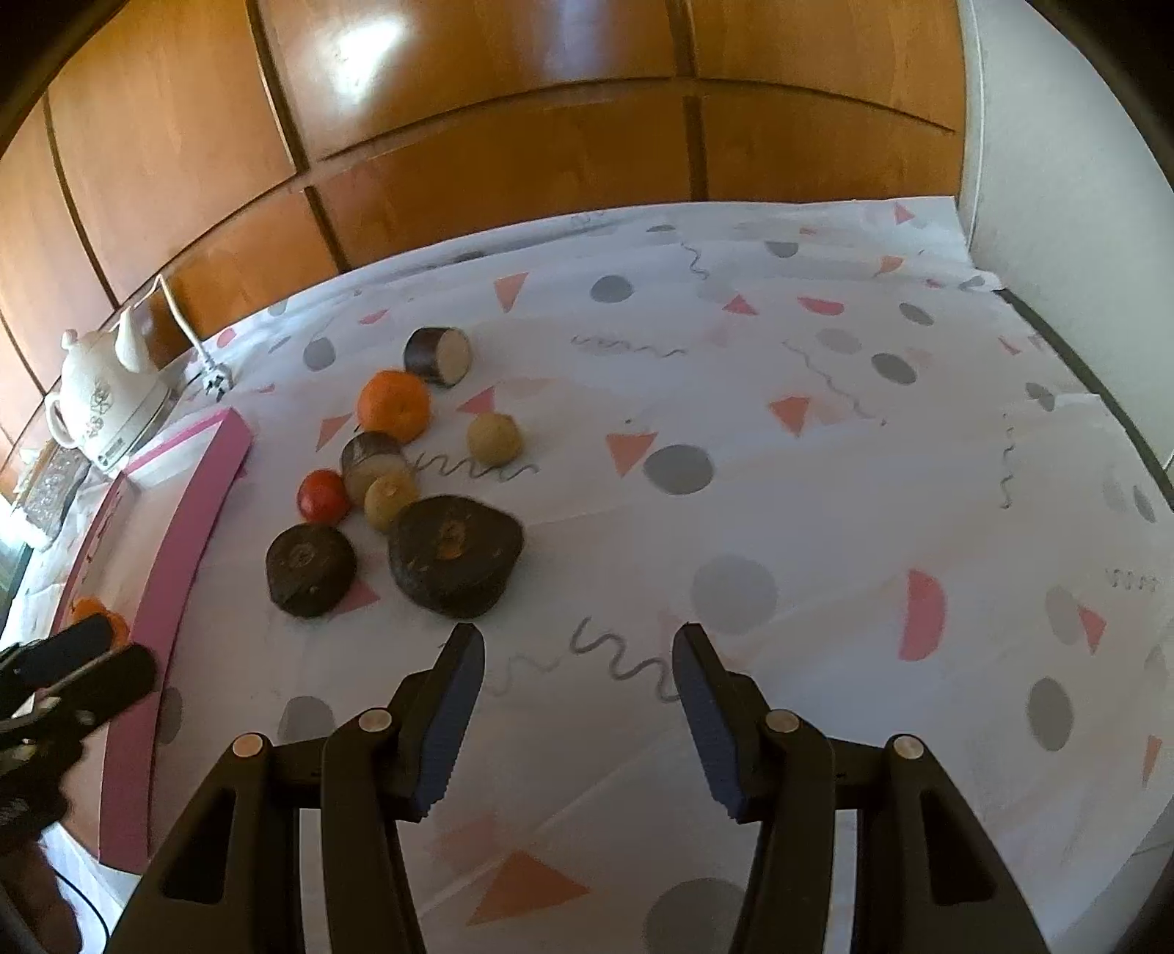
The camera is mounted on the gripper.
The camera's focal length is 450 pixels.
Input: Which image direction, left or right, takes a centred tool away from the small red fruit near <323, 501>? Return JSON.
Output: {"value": "right"}
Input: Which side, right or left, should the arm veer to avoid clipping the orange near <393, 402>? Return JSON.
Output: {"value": "right"}
